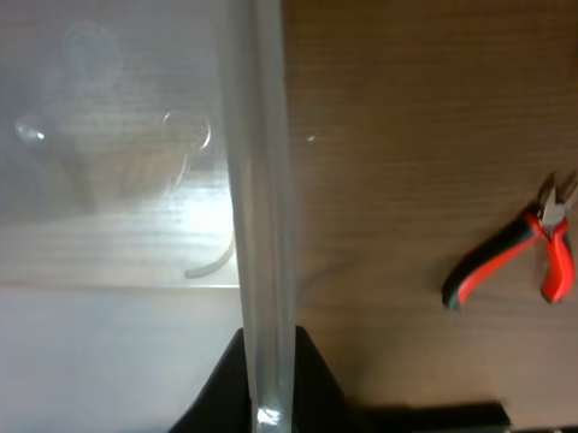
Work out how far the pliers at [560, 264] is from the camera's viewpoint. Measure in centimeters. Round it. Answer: 26 centimeters
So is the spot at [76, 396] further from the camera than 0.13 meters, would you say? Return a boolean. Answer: True
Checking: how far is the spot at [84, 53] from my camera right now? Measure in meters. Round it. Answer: 0.16 meters
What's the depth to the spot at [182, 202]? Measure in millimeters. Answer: 211 millimeters
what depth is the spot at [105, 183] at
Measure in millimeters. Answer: 198 millimeters
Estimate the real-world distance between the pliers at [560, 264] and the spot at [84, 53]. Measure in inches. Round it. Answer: 12 inches
